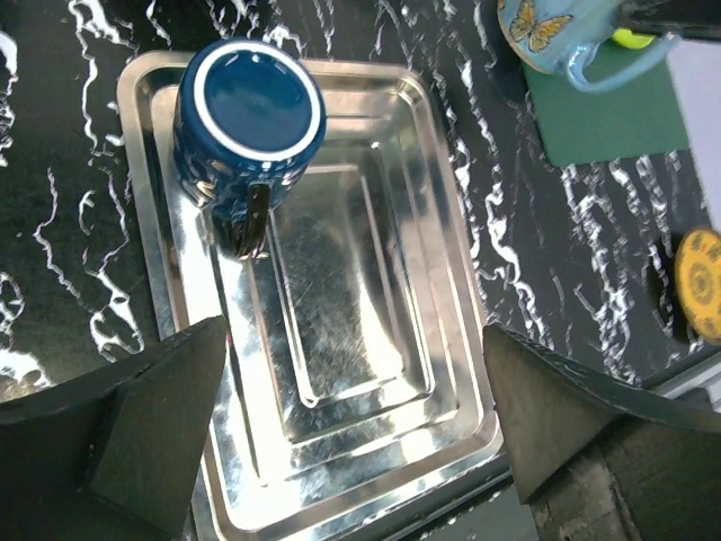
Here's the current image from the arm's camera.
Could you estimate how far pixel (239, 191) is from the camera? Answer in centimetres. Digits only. 25
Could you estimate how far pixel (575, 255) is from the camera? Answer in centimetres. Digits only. 47
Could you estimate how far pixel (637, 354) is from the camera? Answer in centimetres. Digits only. 49
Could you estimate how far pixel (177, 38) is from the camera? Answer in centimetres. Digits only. 31
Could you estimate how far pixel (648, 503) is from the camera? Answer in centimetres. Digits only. 7
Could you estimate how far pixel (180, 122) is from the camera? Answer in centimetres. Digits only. 23
